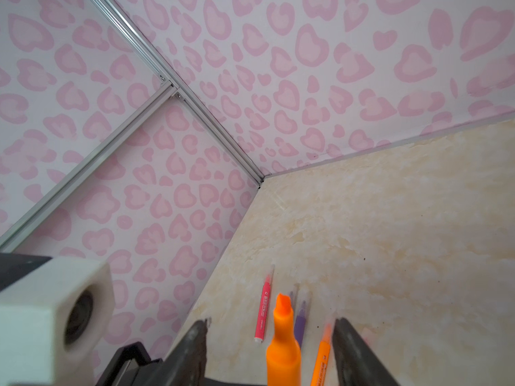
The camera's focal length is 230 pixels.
Assuming the orange pen at <316, 379> does not move, does the gripper need to slide leftward to line up with it?
1) No
2) Yes
1)
Hey, the place where the orange pen at <316, 379> is: how would the pink pen at <260, 331> have to move to get there, in the camera's left/right, up/down and forward/back?
1) right 8 centimeters; down 0 centimeters; back 10 centimeters
2) left 8 centimeters; down 0 centimeters; back 10 centimeters
1)
